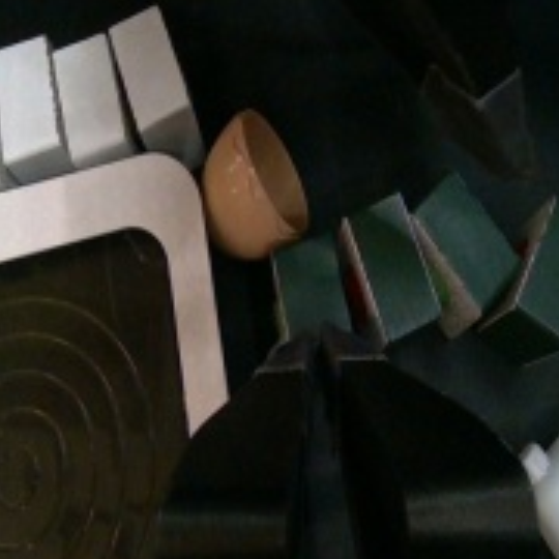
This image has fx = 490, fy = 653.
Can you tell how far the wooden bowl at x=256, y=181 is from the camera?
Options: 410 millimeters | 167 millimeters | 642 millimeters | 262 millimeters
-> 167 millimeters
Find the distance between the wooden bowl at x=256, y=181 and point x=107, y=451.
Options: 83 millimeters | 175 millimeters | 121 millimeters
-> 83 millimeters
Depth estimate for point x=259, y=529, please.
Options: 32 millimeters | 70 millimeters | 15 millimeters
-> 70 millimeters
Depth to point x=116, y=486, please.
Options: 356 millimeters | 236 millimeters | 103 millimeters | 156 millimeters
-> 156 millimeters
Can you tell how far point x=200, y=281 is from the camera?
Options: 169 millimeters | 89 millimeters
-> 169 millimeters
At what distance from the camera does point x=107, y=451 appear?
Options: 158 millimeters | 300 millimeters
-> 158 millimeters
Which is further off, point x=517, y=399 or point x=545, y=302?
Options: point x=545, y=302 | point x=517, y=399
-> point x=517, y=399
